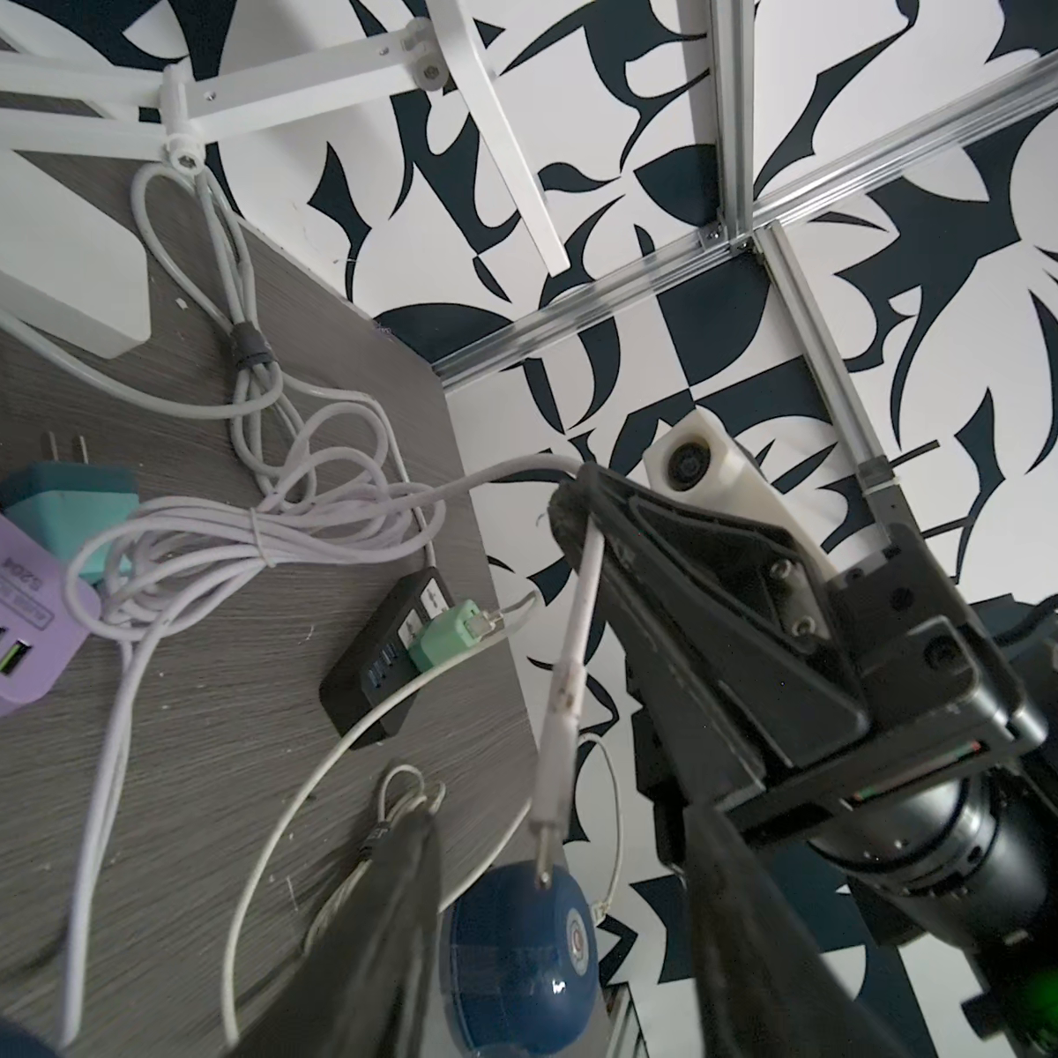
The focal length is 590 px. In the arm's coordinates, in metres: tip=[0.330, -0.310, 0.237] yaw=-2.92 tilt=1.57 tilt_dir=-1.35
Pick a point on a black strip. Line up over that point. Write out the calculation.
Black strip: pixel (395, 650)
Going straight down, the gripper lands: left of the image
Error right in the image ≈ 0.120 m
Error up in the image ≈ 0.268 m
Image right, in the arm's axes = (cos(yaw), sin(yaw)) = (cos(-2.92), sin(-2.92)) = (-0.976, -0.220)
Image up, in the arm's axes = (-sin(yaw), cos(yaw)) = (0.220, -0.976)
Move = error right * image right + error up * image up = 0.120 * (-0.976, -0.220) + 0.268 * (0.220, -0.976) = (-0.058, -0.288) m
Target = tip + move = (0.330, -0.310) + (-0.058, -0.288) = (0.272, -0.598) m
Distance to move = sqrt((-0.058)^2 + (-0.288)^2) = 0.294 m
Already lined up (within 0.02 m)? 0.294 >= 0.02, so no
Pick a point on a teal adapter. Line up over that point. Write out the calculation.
Teal adapter: pixel (73, 495)
Going straight down, the gripper lands: left of the image
Error right in the image ≈ -0.068 m (as if seen from straight overhead; perspective puts the point's pixel right of the landing spot)
Error up in the image ≈ 0.154 m
Image right, in the arm's axes = (cos(yaw), sin(yaw)) = (cos(-2.92), sin(-2.92)) = (-0.976, -0.220)
Image up, in the arm's axes = (-sin(yaw), cos(yaw)) = (0.220, -0.976)
Move = error right * image right + error up * image up = -0.068 * (-0.976, -0.220) + 0.154 * (0.220, -0.976) = (0.100, -0.135) m
Target = tip + move = (0.330, -0.310) + (0.100, -0.135) = (0.430, -0.445) m
Distance to move = sqrt(0.100^2 + (-0.135)^2) = 0.168 m
Already lined up (within 0.02 m)? 0.168 >= 0.02, so no
